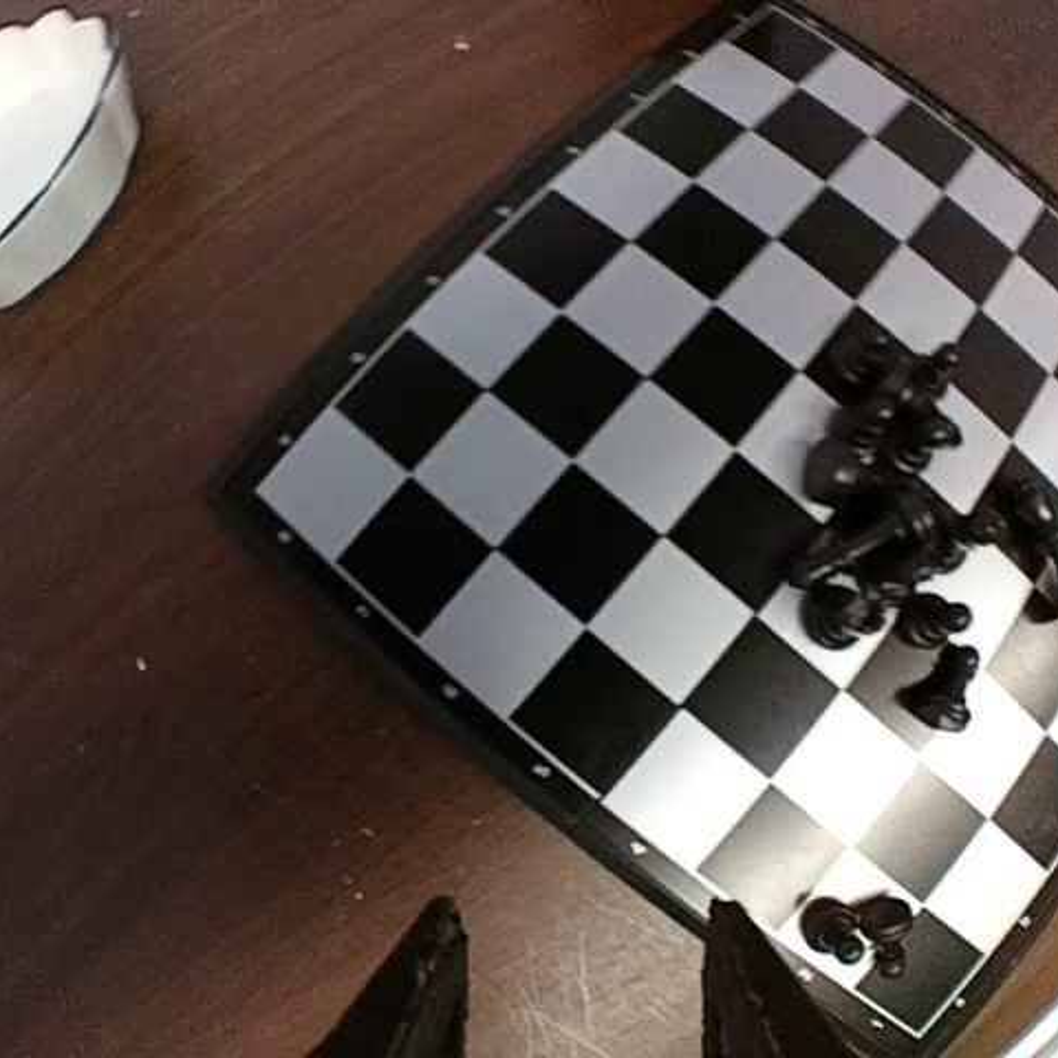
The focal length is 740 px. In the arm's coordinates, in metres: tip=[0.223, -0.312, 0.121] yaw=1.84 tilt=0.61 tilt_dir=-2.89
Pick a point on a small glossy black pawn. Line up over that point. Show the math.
Small glossy black pawn: pixel (935, 699)
Where the gripper would land: (581, 819)
Offset right in the image ≈ 0.095 m
Offset up in the image ≈ 0.030 m
Image right, in the arm's axes = (cos(yaw), sin(yaw)) = (cos(1.84), sin(1.84)) = (-0.266, 0.964)
Image up, in the arm's axes = (-sin(yaw), cos(yaw)) = (-0.964, -0.266)
Move = offset right × image right + offset up × image up = 0.095 × (-0.266, 0.964) + 0.030 × (-0.964, -0.266) = (-0.054, 0.084) m
Target = tip + move = (0.223, -0.312) + (-0.054, 0.084) = (0.169, -0.228) m
Distance to move = √((-0.054)² + 0.084²) = 0.100 m
Lined up already (within 0.02 m)? 0.100 ≥ 0.02, so no
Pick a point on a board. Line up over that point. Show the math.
Board: pixel (527, 483)
Where the gripper would land: (581, 819)
Offset right in the image ≈ -0.015 m
Offset up in the image ≈ 0.089 m
Image right, in the arm's axes = (cos(yaw), sin(yaw)) = (cos(1.84), sin(1.84)) = (-0.266, 0.964)
Image up, in the arm's axes = (-sin(yaw), cos(yaw)) = (-0.964, -0.266)
Move = offset right × image right + offset up × image up = -0.015 × (-0.266, 0.964) + 0.089 × (-0.964, -0.266) = (-0.082, -0.038) m
Target = tip + move = (0.223, -0.312) + (-0.082, -0.038) = (0.141, -0.350) m
Distance to move = √((-0.082)² + (-0.038)²) = 0.090 m
Lined up already (within 0.02 m)? 0.090 ≥ 0.02, so no
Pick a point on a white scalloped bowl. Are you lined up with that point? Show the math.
White scalloped bowl: pixel (3, 175)
Where the gripper would land: (581, 819)
Offset right in the image ≈ -0.250 m
Offset up in the image ≈ 0.233 m
Image right, in the arm's axes = (cos(yaw), sin(yaw)) = (cos(1.84), sin(1.84)) = (-0.266, 0.964)
Image up, in the arm's axes = (-sin(yaw), cos(yaw)) = (-0.964, -0.266)
Move = offset right × image right + offset up × image up = -0.250 × (-0.266, 0.964) + 0.233 × (-0.964, -0.266) = (-0.158, -0.303) m
Target = tip + move = (0.223, -0.312) + (-0.158, -0.303) = (0.065, -0.615) m
Distance to move = √((-0.158)² + (-0.303)²) = 0.342 m
Lined up (within 0.02 m)? 0.342 ≥ 0.02, so no
